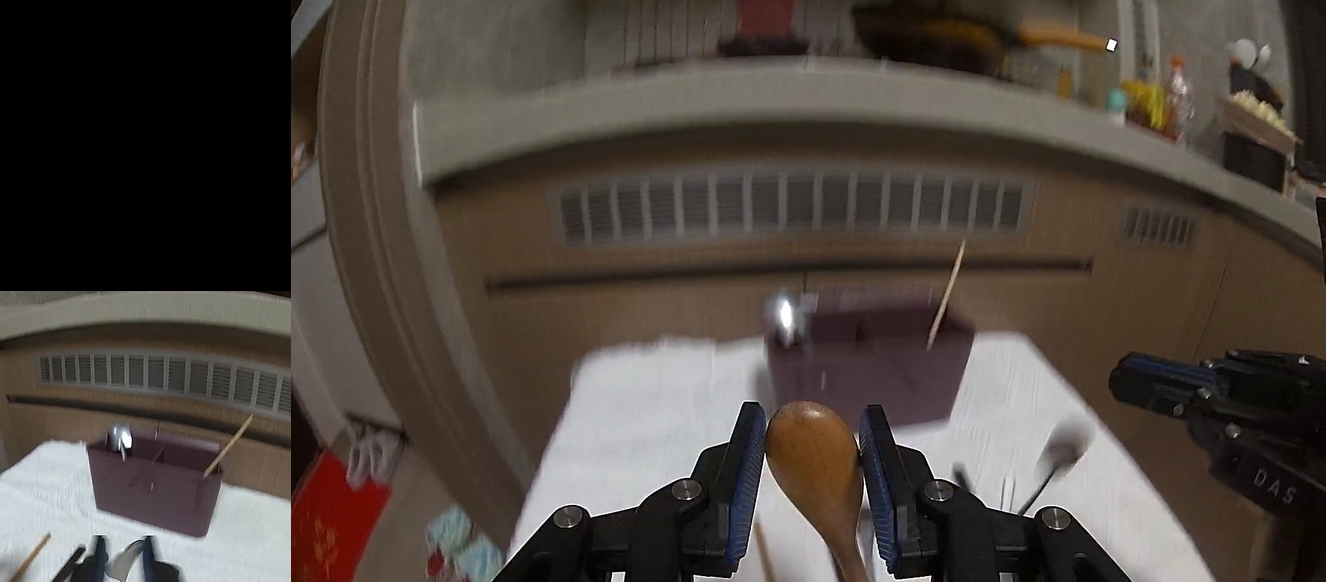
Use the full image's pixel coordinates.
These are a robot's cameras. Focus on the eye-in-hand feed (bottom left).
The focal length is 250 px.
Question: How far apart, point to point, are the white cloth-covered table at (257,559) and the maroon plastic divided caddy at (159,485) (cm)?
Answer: 16.6 cm

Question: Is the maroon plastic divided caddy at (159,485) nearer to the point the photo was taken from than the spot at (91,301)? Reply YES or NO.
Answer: YES

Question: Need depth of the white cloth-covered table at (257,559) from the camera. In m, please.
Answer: 0.279 m

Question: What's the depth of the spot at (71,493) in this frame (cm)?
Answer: 40.5 cm

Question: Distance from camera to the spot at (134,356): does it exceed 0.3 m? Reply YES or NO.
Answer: YES

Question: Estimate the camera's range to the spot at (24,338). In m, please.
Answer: 0.519 m

